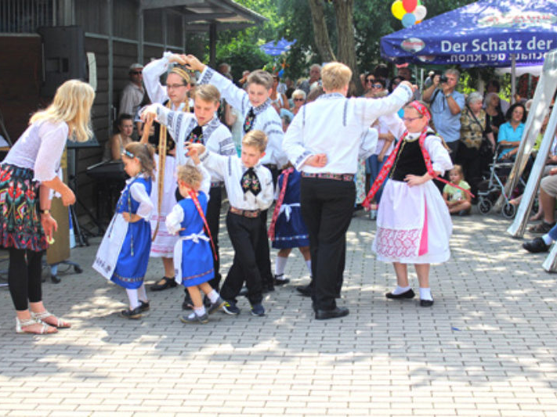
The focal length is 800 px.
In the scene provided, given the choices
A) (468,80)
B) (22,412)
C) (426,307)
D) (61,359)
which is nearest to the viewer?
(22,412)

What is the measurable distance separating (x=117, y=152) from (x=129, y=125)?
0.45 m

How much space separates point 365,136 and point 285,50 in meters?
26.5

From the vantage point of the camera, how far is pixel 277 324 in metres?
6.36

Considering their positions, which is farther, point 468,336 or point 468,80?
point 468,80

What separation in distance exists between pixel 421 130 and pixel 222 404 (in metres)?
3.14

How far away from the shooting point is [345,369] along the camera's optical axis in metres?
5.25

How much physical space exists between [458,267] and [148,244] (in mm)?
3546

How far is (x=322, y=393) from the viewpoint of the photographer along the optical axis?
4826 millimetres

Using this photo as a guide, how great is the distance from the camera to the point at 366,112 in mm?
6176

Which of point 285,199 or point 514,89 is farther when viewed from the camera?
point 514,89

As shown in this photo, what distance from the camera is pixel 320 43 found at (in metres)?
14.8

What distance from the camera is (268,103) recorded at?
23.3 ft

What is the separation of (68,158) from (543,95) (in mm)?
6324

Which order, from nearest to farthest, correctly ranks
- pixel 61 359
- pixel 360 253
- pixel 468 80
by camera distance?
pixel 61 359
pixel 360 253
pixel 468 80

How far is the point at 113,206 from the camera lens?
10.9 metres

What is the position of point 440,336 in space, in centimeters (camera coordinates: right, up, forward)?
(121, -95, 600)

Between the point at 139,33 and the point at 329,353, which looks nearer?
the point at 329,353

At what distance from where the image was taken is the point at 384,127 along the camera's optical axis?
36.5ft

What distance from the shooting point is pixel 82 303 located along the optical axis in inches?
280

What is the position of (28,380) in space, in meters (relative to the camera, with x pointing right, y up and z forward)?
(-1.58, -1.09, 5.09)

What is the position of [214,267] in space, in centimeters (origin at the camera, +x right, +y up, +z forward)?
(-53, -49, 660)

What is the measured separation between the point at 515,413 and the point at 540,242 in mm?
5040
